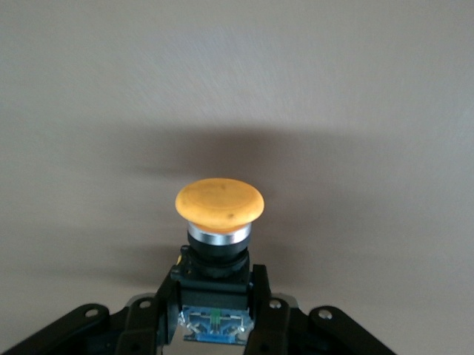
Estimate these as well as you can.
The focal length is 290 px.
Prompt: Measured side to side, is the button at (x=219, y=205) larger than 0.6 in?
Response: yep

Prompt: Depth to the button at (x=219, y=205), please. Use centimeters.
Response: approximately 12.4 cm

